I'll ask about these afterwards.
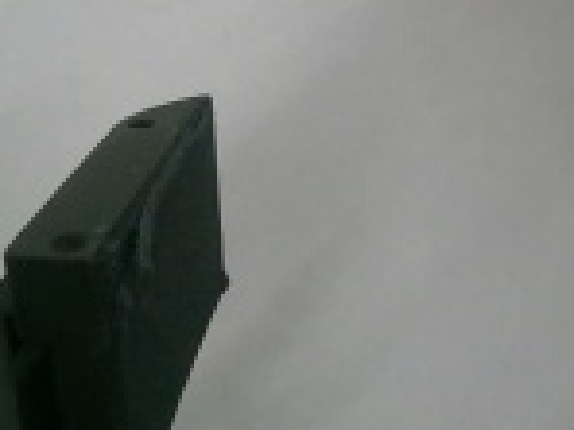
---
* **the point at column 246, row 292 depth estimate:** 165 millimetres
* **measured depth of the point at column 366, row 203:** 179 millimetres
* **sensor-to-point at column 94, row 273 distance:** 72 millimetres
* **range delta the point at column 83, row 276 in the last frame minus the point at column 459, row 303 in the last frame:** -103 millimetres
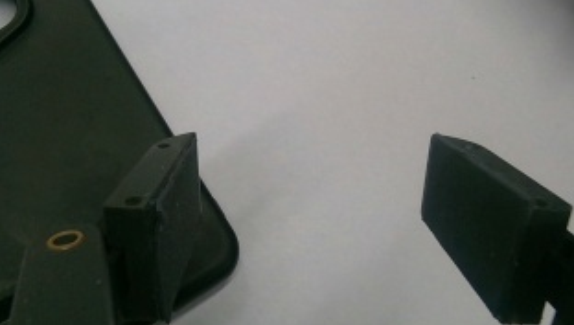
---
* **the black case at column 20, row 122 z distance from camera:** 132 millimetres
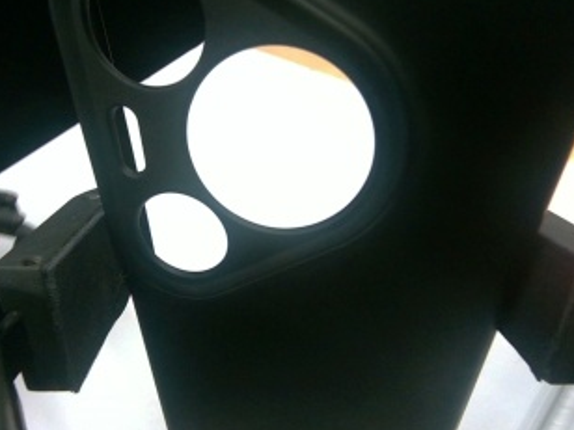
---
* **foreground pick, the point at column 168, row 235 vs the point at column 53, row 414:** the point at column 53, row 414
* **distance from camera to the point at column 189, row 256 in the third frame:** 353 millimetres
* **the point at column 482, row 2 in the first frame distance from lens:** 210 millimetres
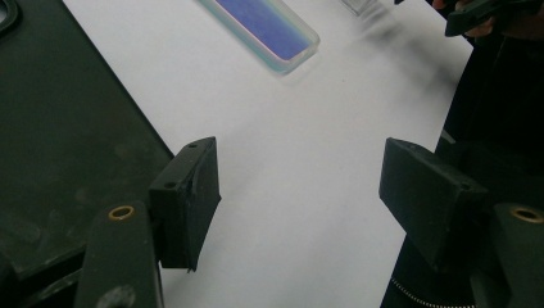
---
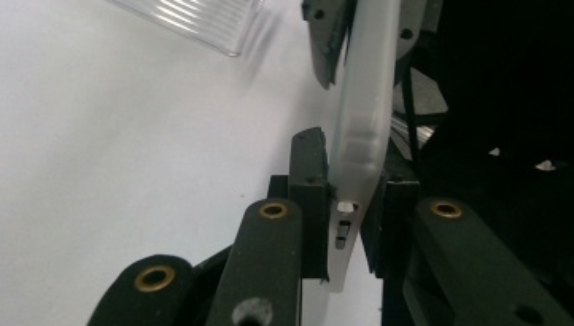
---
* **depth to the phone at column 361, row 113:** 77 millimetres
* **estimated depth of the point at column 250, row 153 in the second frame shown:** 170 millimetres
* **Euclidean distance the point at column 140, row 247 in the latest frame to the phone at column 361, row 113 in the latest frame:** 166 millimetres
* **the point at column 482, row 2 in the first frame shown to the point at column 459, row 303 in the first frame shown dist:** 83 millimetres
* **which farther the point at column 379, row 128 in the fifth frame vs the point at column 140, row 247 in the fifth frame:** the point at column 140, row 247 in the fifth frame
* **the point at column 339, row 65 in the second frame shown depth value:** 210 millimetres
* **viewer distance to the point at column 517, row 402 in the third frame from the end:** 241 millimetres
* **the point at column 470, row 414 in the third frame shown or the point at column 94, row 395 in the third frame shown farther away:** the point at column 94, row 395 in the third frame shown
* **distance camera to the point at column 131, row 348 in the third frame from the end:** 307 millimetres
